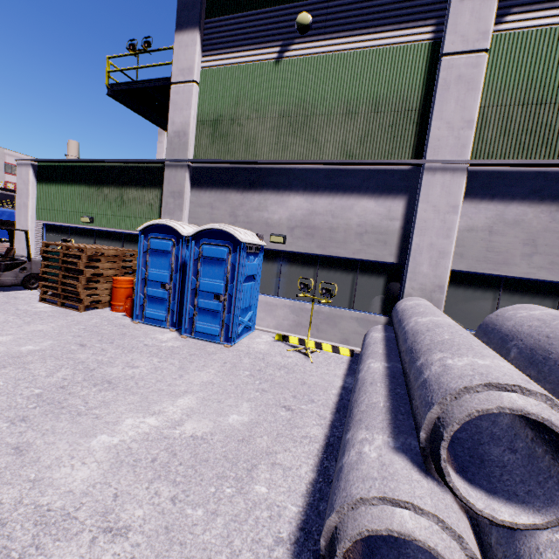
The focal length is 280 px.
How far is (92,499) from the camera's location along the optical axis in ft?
8.55

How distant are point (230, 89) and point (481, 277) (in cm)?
905

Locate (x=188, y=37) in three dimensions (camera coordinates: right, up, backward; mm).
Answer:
(-2929, 7750, -8969)

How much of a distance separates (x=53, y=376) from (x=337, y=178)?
7684 millimetres

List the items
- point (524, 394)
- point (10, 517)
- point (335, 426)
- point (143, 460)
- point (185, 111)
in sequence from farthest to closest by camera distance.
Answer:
point (185, 111)
point (335, 426)
point (143, 460)
point (10, 517)
point (524, 394)

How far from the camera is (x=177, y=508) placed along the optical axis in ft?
8.57

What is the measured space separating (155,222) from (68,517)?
6448 millimetres

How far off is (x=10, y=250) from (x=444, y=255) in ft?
46.3

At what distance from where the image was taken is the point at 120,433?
11.5 feet

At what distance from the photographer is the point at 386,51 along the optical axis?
7.27 metres

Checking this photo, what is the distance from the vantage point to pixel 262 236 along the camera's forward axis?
8.06 metres

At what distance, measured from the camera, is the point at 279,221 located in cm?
849

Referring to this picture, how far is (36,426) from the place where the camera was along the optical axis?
11.3 feet

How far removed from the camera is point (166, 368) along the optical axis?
5426mm

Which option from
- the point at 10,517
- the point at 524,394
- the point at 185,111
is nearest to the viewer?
the point at 524,394

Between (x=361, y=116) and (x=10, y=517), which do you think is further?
(x=361, y=116)

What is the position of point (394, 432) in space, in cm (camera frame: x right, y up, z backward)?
(106, -142, -258)

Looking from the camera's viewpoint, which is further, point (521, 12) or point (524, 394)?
point (521, 12)

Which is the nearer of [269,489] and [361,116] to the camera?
[269,489]

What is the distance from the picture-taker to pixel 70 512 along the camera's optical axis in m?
2.46

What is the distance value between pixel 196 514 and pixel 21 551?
4.23 ft

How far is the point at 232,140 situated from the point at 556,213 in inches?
341

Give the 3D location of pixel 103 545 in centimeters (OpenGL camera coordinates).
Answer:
(-141, -213, -223)
